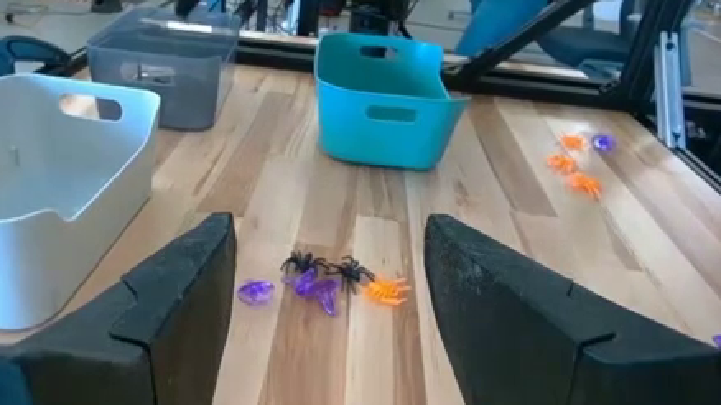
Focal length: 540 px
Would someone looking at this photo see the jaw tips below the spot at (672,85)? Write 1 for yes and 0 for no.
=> 1.
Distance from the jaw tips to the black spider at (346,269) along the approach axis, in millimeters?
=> 226 millimeters.
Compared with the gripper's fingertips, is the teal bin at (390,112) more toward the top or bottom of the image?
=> Top.
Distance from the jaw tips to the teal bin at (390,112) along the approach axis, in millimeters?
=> 368 millimeters.
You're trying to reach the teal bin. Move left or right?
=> Right.
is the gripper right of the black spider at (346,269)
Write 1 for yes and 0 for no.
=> 0
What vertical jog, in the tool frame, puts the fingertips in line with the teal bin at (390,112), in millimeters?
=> Down 77 millimeters.
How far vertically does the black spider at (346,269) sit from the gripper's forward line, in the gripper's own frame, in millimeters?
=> Down 150 millimeters.
